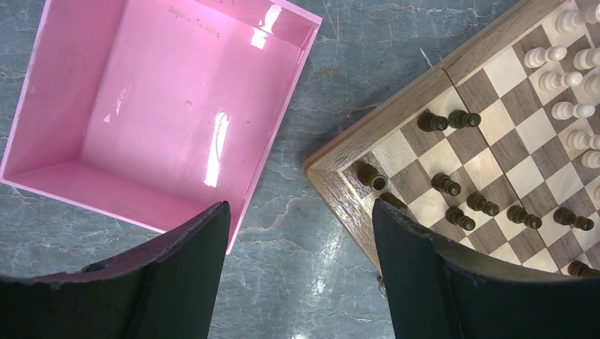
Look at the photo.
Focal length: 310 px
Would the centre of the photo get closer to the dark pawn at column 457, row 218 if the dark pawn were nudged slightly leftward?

yes

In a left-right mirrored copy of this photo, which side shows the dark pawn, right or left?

left

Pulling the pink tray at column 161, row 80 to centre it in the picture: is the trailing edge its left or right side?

left

